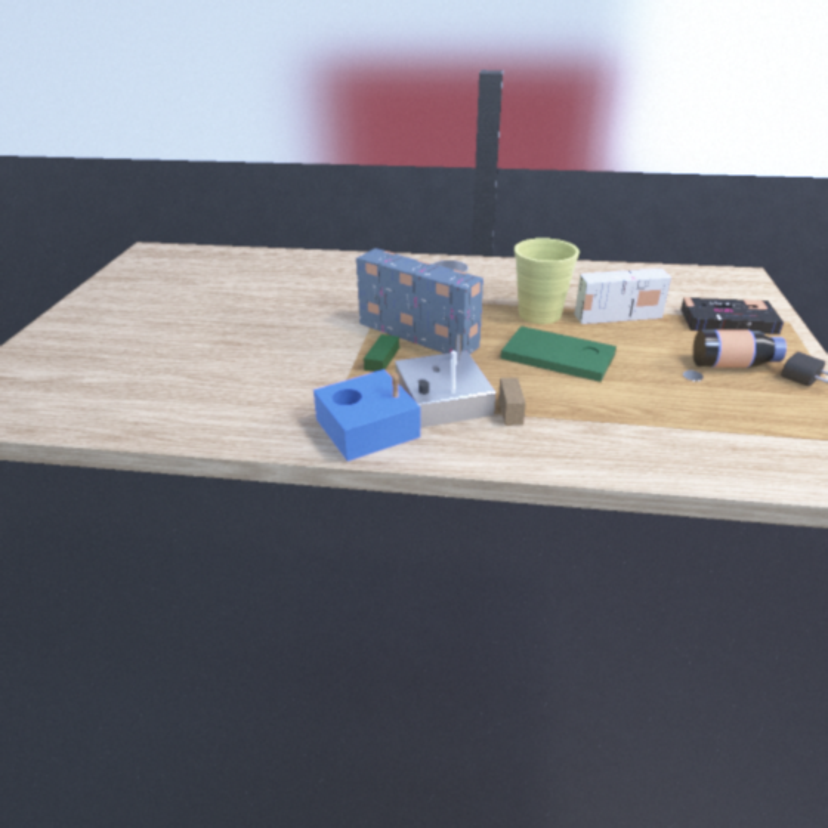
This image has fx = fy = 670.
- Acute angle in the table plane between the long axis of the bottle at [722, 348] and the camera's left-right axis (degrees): 3 deg
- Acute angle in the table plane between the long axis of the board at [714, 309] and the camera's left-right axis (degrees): 7 deg
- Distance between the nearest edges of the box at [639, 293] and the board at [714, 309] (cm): 3 centimeters
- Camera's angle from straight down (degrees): 55 deg
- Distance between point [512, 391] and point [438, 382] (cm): 8 centimeters
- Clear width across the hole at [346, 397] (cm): 3 centimeters
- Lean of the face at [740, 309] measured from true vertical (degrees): 90 deg
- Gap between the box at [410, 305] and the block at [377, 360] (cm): 2 centimeters
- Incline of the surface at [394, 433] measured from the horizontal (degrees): 90 deg
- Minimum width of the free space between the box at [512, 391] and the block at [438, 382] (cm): 1 centimeter
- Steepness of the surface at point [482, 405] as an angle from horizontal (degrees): 90 deg
